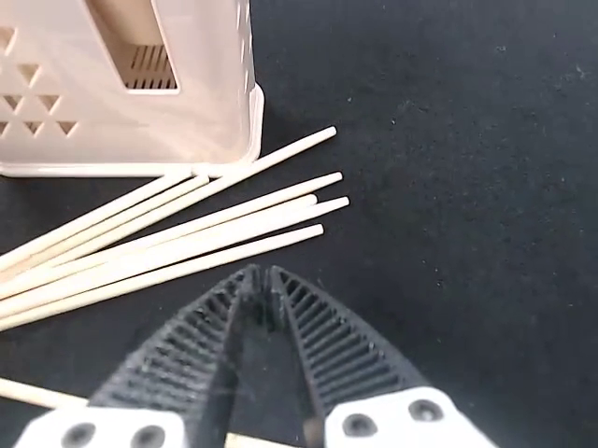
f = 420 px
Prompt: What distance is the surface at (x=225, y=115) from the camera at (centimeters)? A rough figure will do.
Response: Approximately 18 centimeters.

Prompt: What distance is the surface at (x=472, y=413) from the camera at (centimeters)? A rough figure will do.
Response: Approximately 16 centimeters.

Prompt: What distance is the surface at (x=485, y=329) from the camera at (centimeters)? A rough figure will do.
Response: Approximately 17 centimeters.

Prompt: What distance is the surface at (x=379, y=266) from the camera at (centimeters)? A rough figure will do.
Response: Approximately 19 centimeters.

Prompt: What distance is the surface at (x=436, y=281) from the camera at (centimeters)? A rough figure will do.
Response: Approximately 19 centimeters.

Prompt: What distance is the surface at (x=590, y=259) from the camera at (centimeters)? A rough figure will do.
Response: Approximately 19 centimeters.

